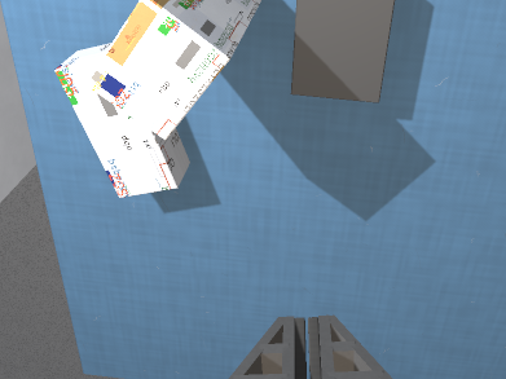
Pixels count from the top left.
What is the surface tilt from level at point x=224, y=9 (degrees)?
about 90°
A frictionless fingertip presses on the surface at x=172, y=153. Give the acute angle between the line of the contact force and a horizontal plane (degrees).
about 0°
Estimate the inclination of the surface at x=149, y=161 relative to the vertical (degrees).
about 90°
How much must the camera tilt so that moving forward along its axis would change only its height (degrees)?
about 37°
